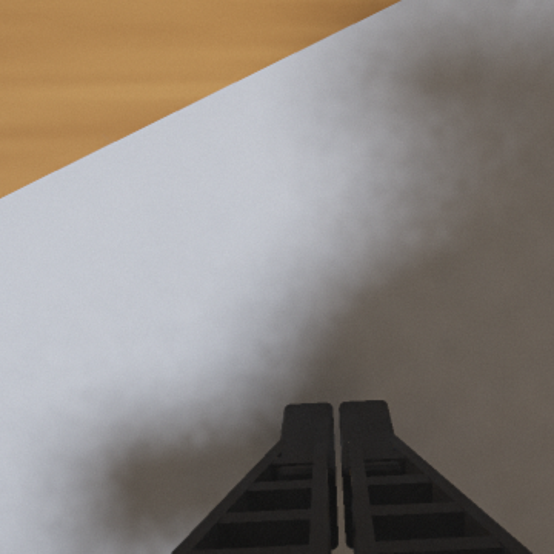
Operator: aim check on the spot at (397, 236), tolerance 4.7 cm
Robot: yes
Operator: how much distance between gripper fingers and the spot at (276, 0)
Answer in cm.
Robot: 7.4 cm
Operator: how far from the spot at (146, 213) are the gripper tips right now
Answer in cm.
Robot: 4.8 cm
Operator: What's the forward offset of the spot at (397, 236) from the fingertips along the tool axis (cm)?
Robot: 1.5 cm
